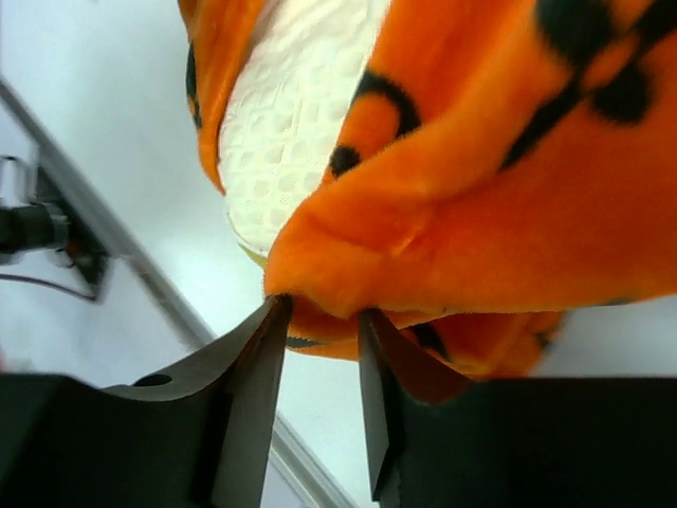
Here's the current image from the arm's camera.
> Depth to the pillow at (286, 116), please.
0.180 m
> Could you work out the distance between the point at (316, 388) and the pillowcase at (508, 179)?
0.294 m
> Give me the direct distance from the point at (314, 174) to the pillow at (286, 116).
0.029 m
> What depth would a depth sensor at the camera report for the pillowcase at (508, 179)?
0.123 m
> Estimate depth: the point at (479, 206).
0.129 m
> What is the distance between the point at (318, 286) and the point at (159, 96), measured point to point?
0.375 m
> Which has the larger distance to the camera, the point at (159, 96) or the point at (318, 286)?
the point at (159, 96)
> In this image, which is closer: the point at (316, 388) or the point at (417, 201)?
the point at (417, 201)
